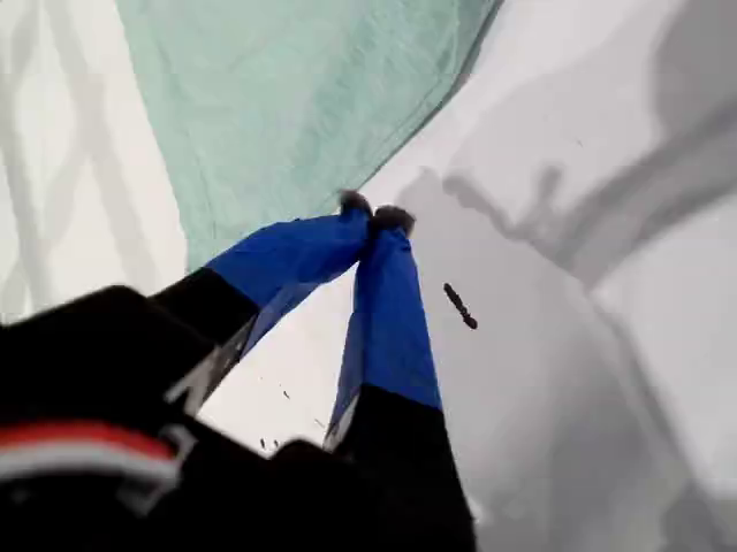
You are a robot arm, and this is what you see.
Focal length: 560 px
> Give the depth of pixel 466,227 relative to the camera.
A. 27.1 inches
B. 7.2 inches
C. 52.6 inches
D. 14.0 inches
B.
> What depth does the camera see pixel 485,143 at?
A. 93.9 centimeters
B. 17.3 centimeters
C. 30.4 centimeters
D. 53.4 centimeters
B.
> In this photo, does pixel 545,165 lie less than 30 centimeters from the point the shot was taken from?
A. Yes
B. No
A.
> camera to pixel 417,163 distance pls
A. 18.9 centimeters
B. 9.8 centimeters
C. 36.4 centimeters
A.
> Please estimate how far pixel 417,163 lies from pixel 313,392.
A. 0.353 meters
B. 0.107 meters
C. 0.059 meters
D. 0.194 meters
B.
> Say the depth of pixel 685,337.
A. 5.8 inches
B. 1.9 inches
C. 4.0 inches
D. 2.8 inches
A.
